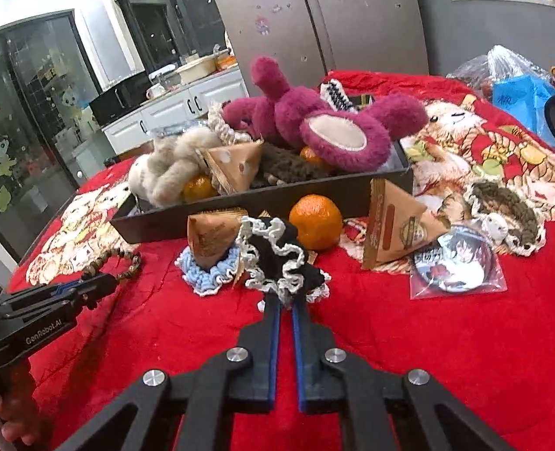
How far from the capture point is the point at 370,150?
193mm

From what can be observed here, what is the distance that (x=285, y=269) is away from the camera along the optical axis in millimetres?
118

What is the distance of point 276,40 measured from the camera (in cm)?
99.9

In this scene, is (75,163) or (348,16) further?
(75,163)

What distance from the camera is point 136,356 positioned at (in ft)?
0.543

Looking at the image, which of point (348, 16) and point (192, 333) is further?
point (348, 16)

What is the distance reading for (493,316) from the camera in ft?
0.361

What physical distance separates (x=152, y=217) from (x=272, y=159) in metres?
0.131

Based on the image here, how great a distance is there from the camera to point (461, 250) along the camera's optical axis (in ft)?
0.475

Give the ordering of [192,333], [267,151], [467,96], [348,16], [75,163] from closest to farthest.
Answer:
1. [192,333]
2. [267,151]
3. [467,96]
4. [348,16]
5. [75,163]

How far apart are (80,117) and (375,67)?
2177 mm

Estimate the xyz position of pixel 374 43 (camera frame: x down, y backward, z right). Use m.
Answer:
(-0.816, -0.940, 0.426)

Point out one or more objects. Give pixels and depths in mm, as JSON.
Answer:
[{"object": "magenta bear", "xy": [325, 125], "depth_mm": 214}, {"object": "orange", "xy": [316, 221], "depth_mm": 182}, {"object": "olive scrunchie", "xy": [508, 212], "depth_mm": 155}, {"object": "blue scrunchie", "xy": [207, 274], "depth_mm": 202}, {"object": "plastic bag", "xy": [456, 263], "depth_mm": 140}]

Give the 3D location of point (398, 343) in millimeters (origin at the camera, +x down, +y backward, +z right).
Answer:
(64, -125, 65)

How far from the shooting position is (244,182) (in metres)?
0.233

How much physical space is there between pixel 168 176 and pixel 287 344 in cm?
17.2

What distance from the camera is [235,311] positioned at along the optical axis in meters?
0.175

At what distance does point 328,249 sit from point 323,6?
46.53 inches
